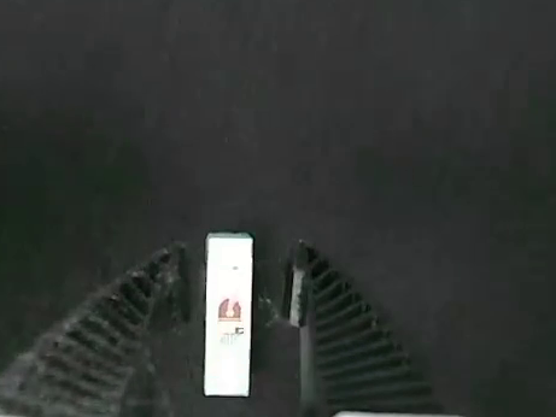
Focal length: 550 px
Tell me the distance from the viewpoint to the small white eraser-like bar at pixel (227, 315). Give it in metres. Digits only.
Answer: 0.214
What's the distance to the spot at pixel (205, 241) from the camera position (metres)? Digits only.
Answer: 0.221
Given 0.5 metres, is the spot at pixel (433, 87) nearer the camera than that? Write 1 for yes and 0 for no.
Answer: 1
Distance of the spot at pixel (317, 87) from the lens (metres)? Digits only.
Answer: 0.217
What's the camera depth reading for the spot at pixel (291, 101) (metres)? Digits only.
Answer: 0.216
